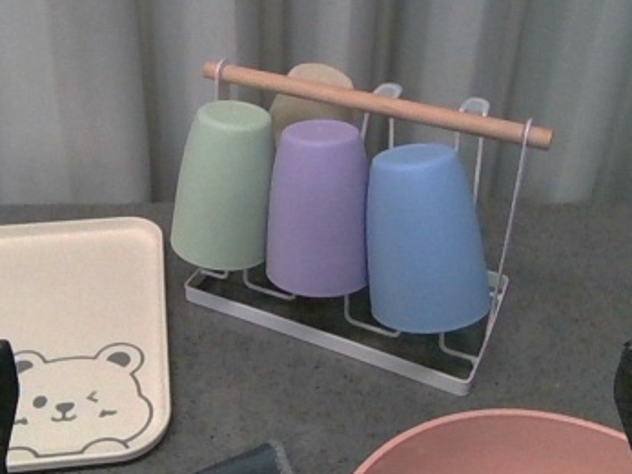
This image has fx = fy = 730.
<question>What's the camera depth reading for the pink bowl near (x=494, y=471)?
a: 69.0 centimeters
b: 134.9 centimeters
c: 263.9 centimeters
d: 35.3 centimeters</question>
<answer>d</answer>
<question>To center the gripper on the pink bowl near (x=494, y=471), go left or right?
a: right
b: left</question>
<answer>a</answer>
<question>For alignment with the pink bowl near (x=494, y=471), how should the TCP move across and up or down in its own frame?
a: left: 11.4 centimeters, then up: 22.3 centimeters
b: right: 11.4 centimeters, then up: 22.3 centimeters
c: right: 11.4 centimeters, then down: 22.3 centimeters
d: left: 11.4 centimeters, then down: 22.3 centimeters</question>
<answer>c</answer>
